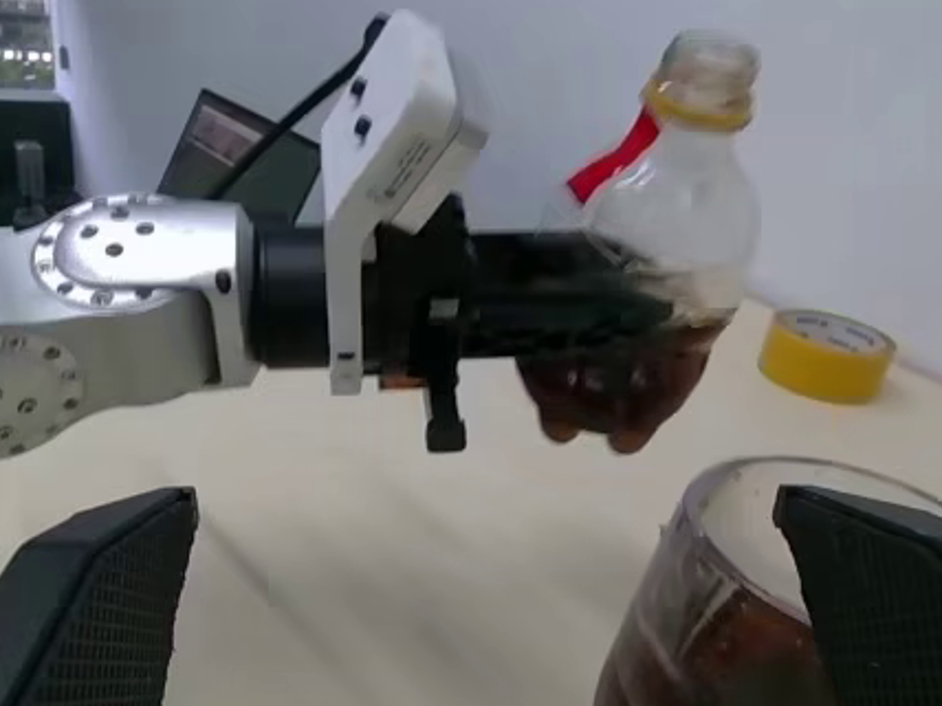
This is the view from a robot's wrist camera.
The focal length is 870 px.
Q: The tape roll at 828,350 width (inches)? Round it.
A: 3 inches.
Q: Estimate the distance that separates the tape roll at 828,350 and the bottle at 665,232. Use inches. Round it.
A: 17 inches.
